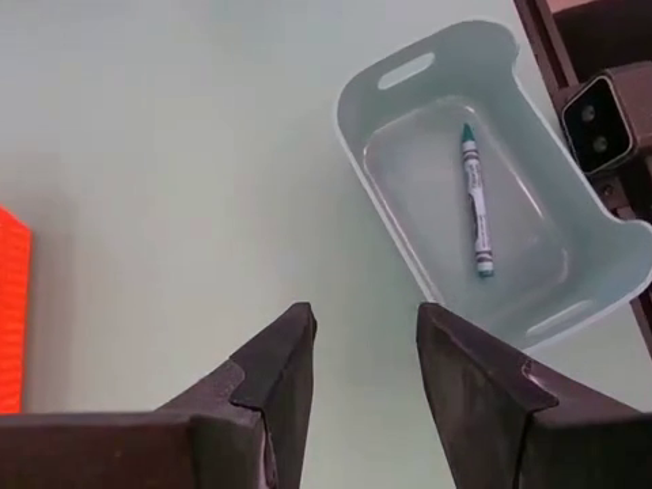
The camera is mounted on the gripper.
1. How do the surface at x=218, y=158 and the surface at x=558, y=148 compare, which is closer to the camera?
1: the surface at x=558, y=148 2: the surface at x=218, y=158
1
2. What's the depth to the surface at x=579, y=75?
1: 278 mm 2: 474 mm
1
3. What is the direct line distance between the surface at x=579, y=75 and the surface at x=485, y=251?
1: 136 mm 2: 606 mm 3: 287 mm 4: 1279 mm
1
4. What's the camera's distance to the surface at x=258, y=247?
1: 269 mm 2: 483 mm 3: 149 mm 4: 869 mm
1
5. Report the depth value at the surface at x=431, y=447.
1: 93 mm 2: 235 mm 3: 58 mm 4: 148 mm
2
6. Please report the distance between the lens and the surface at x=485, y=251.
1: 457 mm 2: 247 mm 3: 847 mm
2
